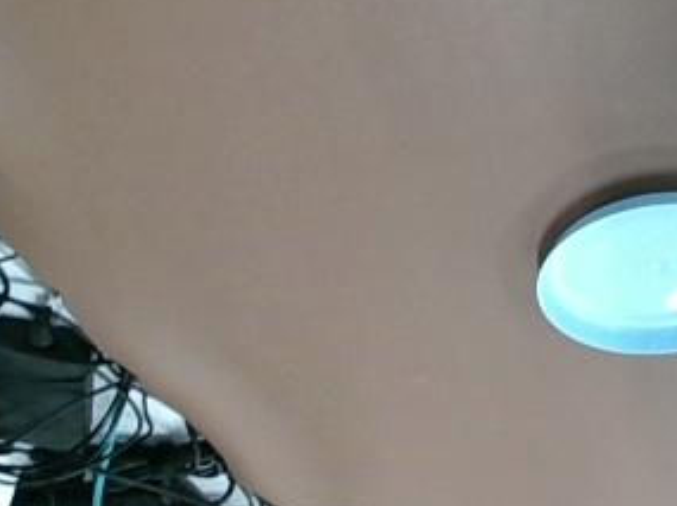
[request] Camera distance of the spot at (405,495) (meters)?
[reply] About 1.041 meters.
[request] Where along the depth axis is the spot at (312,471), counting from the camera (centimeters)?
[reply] About 101.7 centimeters.
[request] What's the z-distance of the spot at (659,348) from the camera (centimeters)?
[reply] About 71.8 centimeters.
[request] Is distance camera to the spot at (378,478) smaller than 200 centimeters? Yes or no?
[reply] Yes.
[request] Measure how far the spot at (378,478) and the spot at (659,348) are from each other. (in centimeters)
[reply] About 40.4 centimeters.
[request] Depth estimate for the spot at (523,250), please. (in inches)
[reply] About 26.7 inches.
